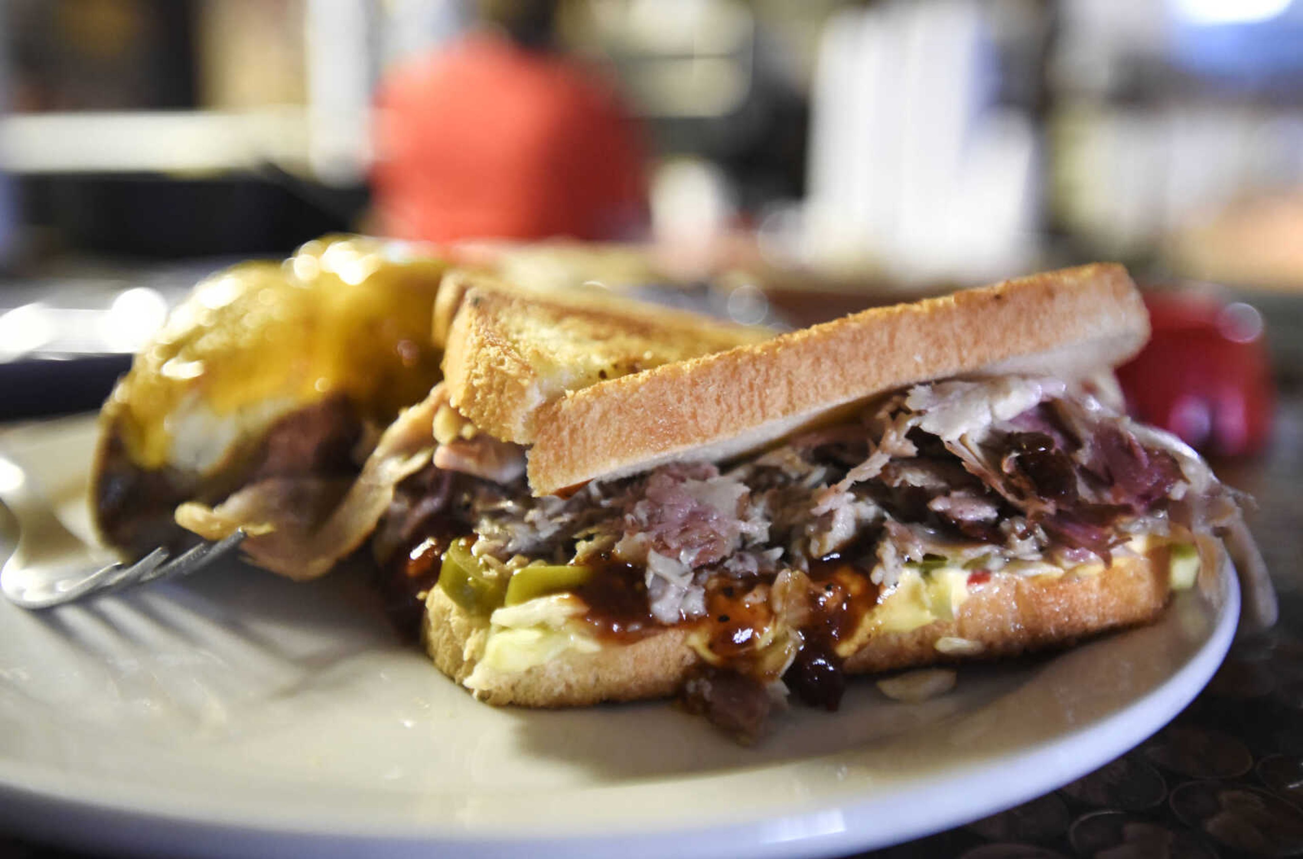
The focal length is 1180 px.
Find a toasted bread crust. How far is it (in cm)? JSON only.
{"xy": [977, 621], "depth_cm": 18.9}
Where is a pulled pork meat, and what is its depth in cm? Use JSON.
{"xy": [842, 507], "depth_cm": 18.9}
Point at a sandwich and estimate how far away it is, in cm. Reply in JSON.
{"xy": [796, 499], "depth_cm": 19.6}
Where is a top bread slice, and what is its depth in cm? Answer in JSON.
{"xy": [820, 373], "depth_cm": 18.5}
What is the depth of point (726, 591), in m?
0.183
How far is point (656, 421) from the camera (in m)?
0.183
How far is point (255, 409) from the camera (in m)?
0.219
